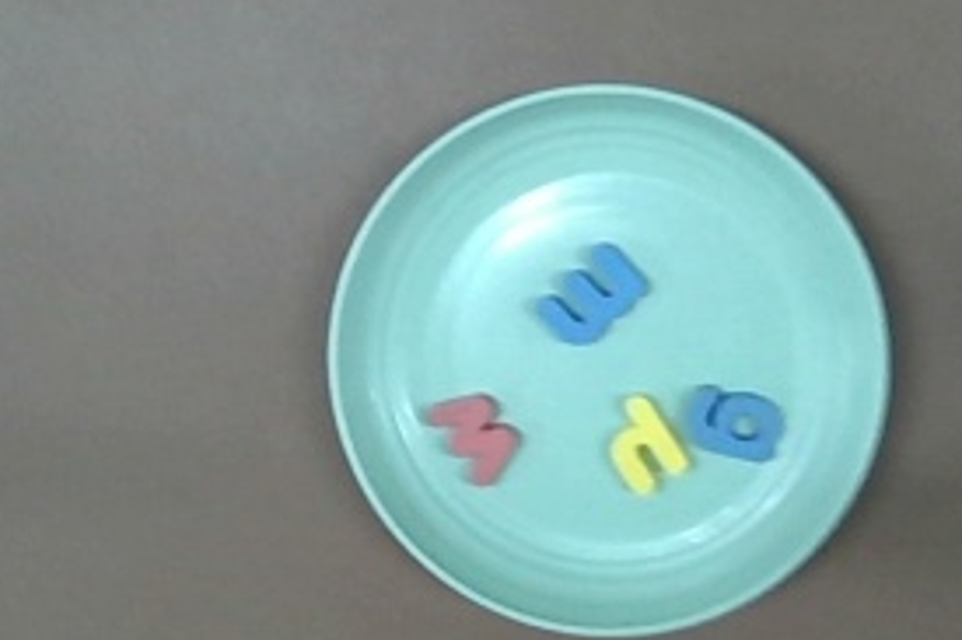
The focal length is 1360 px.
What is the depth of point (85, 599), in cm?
55.2
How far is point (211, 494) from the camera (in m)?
0.538
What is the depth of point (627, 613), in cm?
50.3
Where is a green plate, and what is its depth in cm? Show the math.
Location: (764, 302)
Opposite edges: (330, 360), (886, 360)
Size in the image = 886 - 330 = 556 px
Physical size: about 20.0 cm
Distance from the camera = focal length * physical size / size in the image = 1360 * 20.0 / 556 = 48.9 cm
